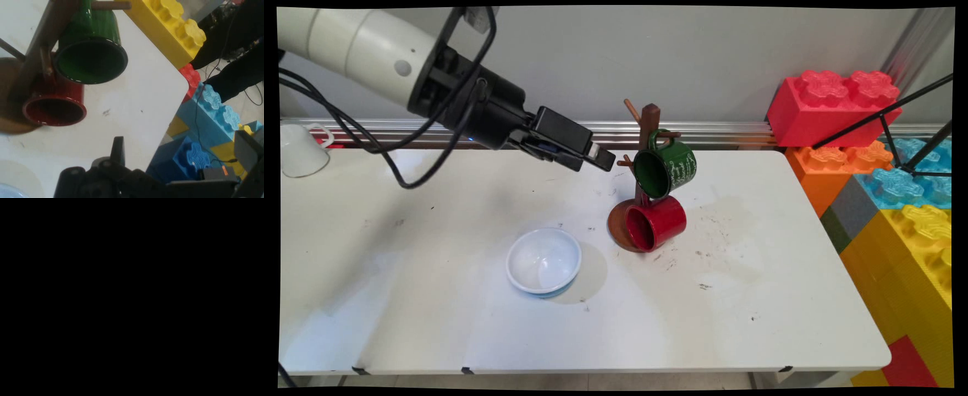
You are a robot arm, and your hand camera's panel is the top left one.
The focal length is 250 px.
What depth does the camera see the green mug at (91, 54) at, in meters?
Approximately 0.342 m.
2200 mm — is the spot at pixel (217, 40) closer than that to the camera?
yes
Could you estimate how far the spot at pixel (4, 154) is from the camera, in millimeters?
I'd say 419 mm.
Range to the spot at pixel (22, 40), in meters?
About 0.515 m from the camera.
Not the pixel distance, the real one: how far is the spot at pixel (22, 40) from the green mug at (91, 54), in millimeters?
It's about 249 mm.
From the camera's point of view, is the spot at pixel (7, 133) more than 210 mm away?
yes
